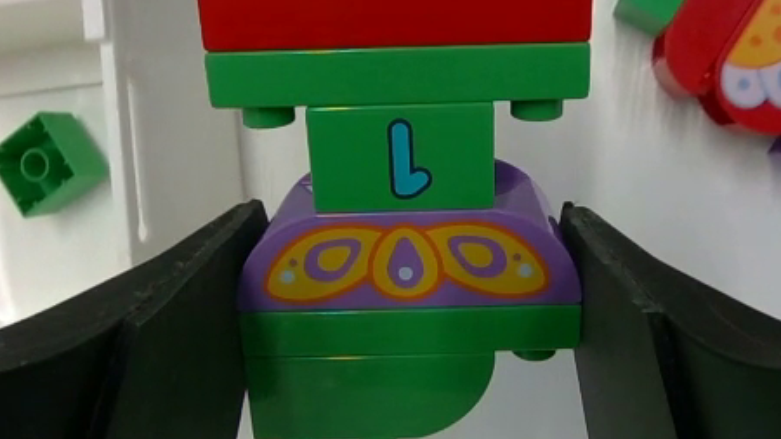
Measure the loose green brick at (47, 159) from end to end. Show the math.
Real size ≈ 3.8 cm
Opposite edges: (25, 123), (73, 202)
Size in pixels = √((73 − 25)² + (202 − 123)²) = 92 px
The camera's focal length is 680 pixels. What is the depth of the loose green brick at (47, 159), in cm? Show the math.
Depth = focal length × real size ÷ size in pixels = 680 × 3.8 ÷ 92 = 28.1 cm
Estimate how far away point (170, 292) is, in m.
0.096
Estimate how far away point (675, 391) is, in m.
0.078
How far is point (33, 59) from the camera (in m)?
0.296
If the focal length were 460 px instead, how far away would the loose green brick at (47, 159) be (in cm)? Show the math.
Depth = focal length × real size ÷ size in pixels = 460 × 3.8 ÷ 92 = 19.0 cm
